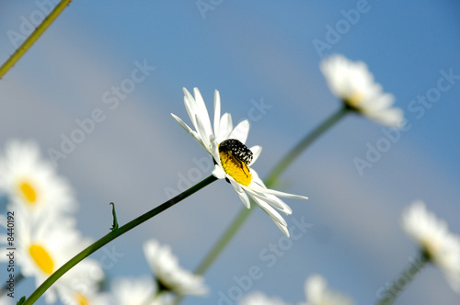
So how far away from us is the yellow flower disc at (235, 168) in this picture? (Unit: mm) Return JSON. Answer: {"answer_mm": 275}
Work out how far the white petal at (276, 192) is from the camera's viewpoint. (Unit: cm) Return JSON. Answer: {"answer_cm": 25.9}
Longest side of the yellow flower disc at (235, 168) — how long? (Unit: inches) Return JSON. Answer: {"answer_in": 0.5}
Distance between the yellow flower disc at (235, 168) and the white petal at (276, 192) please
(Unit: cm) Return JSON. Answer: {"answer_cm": 2.1}
